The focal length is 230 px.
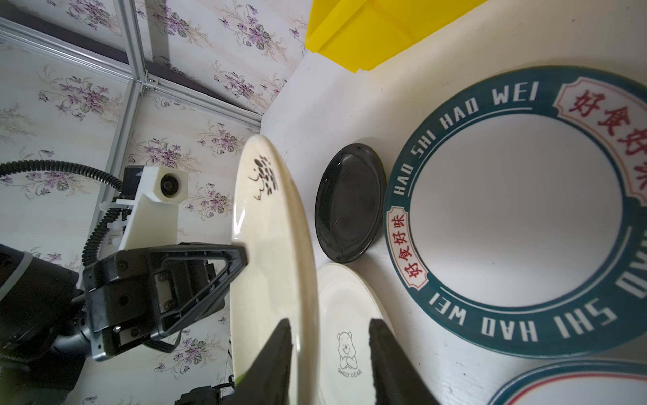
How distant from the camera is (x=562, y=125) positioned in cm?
14.2

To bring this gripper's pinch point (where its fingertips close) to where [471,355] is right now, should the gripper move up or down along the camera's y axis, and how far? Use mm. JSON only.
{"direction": "down", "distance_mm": 58}

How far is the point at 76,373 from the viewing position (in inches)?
8.48

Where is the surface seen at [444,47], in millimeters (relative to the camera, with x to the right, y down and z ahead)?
(120, -147, 232)

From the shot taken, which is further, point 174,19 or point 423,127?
point 174,19

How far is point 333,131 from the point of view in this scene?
396 millimetres

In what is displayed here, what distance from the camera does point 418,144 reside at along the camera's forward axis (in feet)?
0.733

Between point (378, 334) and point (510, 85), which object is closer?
point (378, 334)

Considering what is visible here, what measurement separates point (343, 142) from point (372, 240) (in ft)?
0.561

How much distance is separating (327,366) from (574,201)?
302mm

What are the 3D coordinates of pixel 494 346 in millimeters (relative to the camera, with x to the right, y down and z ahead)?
(108, 88, 146)

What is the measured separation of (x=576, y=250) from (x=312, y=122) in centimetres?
42.8

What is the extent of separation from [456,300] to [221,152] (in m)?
0.857

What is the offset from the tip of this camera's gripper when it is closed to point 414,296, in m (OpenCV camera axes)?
(0.076, 0.027, 0.103)

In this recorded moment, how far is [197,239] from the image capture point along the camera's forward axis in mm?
761

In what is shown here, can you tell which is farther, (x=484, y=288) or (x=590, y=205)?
(x=484, y=288)

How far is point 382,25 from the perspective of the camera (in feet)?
0.797

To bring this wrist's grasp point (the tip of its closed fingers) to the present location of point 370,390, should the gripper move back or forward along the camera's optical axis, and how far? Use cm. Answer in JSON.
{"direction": "back", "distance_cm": 3.5}

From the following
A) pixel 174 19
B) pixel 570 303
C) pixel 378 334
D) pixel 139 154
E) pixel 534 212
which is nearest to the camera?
pixel 378 334

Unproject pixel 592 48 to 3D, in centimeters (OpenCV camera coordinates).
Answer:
(16.5, -8.9, 14.2)

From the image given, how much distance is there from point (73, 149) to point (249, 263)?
0.796 m

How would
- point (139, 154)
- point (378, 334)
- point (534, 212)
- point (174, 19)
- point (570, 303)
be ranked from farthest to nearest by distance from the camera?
1. point (139, 154)
2. point (174, 19)
3. point (534, 212)
4. point (570, 303)
5. point (378, 334)

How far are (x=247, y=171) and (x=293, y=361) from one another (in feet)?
0.378

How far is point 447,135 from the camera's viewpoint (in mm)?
205

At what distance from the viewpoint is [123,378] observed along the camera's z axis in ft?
2.026

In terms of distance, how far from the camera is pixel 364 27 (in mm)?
247

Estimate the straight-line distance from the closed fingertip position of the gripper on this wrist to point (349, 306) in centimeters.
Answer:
20.6
